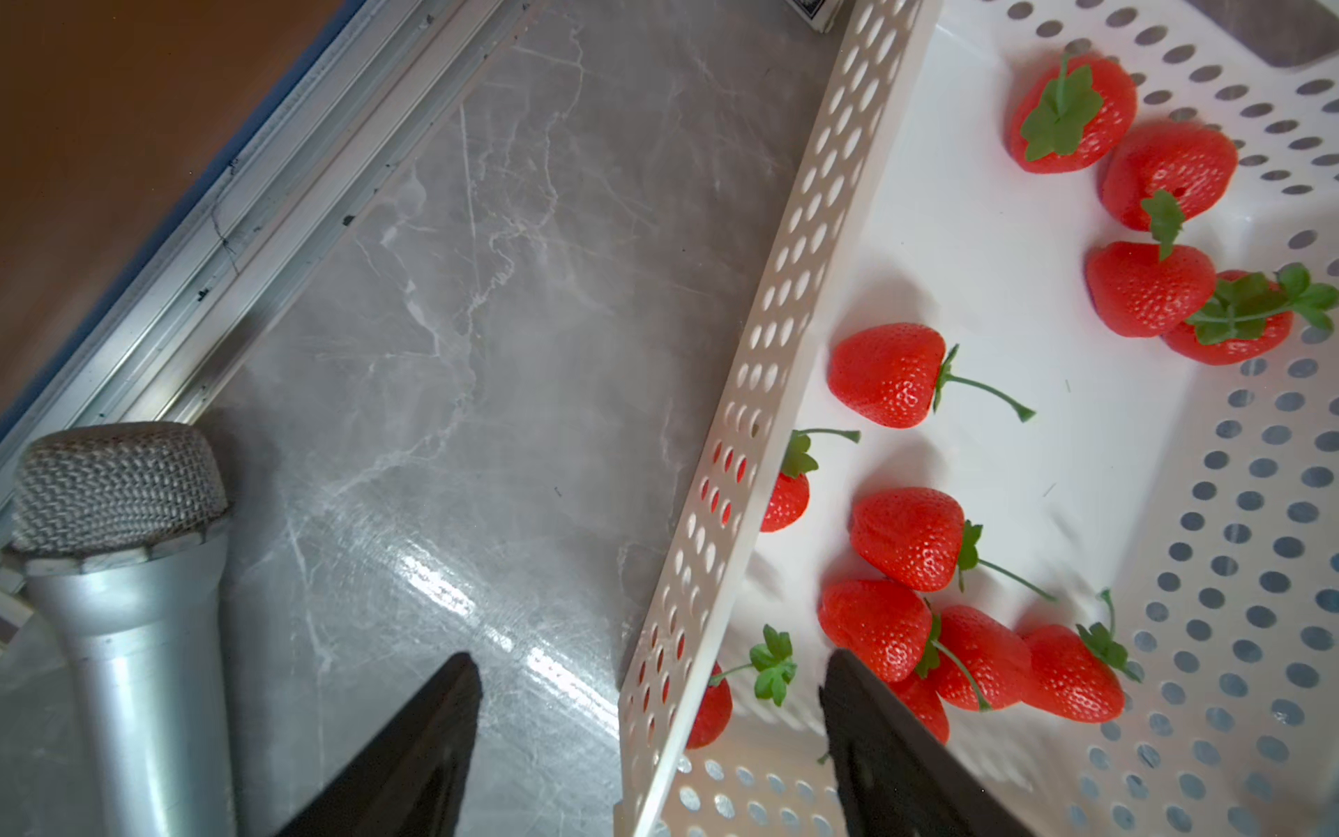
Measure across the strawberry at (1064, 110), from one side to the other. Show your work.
Actual size ≈ 4.0 cm
Edges: (1037, 83), (1107, 153)
Size in pixels = √((1107 - 1037)² + (153 - 83)²) = 99 px
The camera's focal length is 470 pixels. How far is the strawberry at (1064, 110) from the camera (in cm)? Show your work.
Depth = focal length × actual size / size in pixels = 470 × 4.0 / 99 = 19.0 cm
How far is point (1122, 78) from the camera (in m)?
0.19
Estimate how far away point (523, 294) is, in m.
0.19
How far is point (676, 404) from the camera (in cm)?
20.6
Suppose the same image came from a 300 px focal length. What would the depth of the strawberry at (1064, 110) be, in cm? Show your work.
Depth = focal length × actual size / size in pixels = 300 × 4.0 / 99 = 12.1 cm
